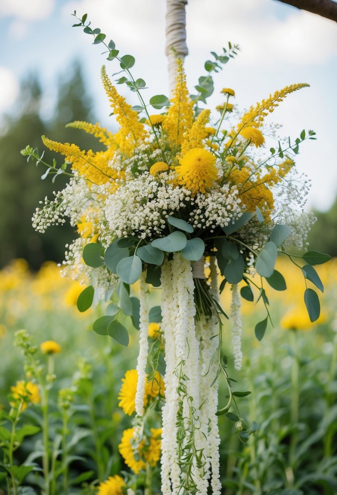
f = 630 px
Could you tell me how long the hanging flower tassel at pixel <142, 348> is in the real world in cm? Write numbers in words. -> twenty centimetres
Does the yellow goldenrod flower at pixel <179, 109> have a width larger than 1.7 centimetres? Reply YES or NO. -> YES
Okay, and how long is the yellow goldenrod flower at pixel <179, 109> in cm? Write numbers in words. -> twelve centimetres
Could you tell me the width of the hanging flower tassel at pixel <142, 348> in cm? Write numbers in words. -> one centimetre
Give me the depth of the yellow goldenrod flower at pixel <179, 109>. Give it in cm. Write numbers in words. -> ninety-two centimetres
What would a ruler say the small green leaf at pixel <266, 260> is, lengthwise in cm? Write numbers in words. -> five centimetres
